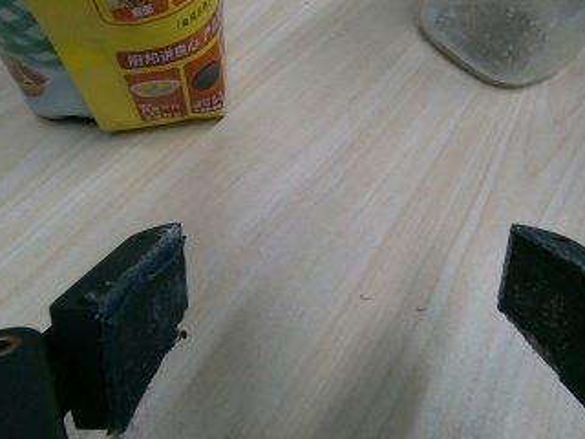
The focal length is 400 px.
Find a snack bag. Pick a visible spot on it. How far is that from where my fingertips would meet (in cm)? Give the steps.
Where the fingertips would meet: pixel (343, 245), depth: about 11.4 cm
Snack bag: pixel (138, 46), depth: about 11.4 cm
Forward = object depth - fingertip depth = 11.4 - 11.4 = 0.0 cm
Right of the fingertips: about -5.9 cm
Down from the fingertips: about -5.7 cm
Straight-line distance = sqrt(forward^2 + right^2 + down^2) = sqrt(0.0^2 + (-5.9)^2 + (-5.7)^2) = 8.2 cm
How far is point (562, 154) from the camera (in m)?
0.172
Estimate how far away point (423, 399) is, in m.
0.114
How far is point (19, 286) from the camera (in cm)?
12.2
